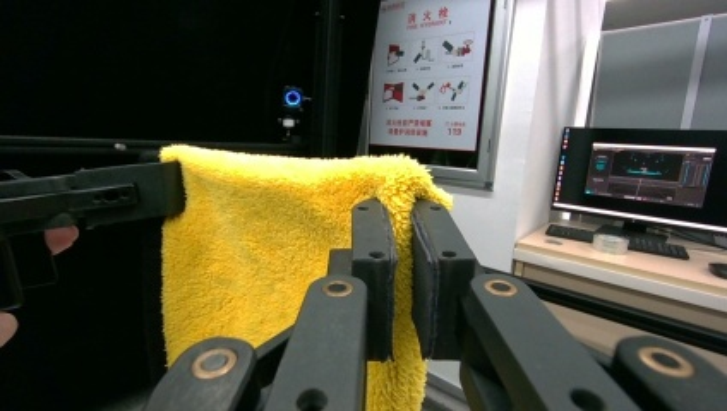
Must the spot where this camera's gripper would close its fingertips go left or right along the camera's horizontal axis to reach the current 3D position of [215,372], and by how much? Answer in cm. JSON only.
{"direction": "left", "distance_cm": 2.9}

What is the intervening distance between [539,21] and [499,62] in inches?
6.52

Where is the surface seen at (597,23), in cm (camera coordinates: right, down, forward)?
(104.1, -80.9, 163.9)

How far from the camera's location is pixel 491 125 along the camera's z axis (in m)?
1.33

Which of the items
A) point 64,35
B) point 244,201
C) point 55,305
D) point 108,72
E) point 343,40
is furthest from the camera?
point 343,40

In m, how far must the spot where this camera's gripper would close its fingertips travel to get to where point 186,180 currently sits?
0.11

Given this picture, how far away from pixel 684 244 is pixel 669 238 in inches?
2.37

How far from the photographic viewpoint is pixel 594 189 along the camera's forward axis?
1517 millimetres

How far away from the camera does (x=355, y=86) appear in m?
1.48

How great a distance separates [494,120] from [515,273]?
0.56 metres

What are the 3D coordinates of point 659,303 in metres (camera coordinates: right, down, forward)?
(0.857, 0.286, 1.068)

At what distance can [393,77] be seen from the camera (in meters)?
1.56

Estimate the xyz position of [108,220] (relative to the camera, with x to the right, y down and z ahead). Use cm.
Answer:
(-10.9, 0.6, 15.9)

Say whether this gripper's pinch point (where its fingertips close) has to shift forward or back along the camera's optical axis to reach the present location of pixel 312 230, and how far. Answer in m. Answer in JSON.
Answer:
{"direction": "forward", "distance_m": 0.022}

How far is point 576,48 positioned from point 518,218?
80.9cm

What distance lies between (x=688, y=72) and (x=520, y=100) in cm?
78.4

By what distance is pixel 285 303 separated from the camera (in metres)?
0.15

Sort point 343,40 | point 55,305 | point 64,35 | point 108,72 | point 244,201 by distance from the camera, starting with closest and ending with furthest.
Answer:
point 244,201, point 64,35, point 108,72, point 55,305, point 343,40

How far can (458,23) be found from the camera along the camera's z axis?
4.453ft

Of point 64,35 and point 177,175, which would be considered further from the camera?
point 64,35

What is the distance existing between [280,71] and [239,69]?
0.578ft

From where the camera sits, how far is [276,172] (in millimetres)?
144

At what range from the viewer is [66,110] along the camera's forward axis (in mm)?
952

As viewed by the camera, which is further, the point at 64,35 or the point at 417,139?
the point at 417,139

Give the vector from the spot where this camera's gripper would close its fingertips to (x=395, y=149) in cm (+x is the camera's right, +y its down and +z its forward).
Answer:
(13.0, -24.3, 148.2)

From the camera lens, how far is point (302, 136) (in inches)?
59.29

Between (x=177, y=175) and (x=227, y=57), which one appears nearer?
(x=177, y=175)
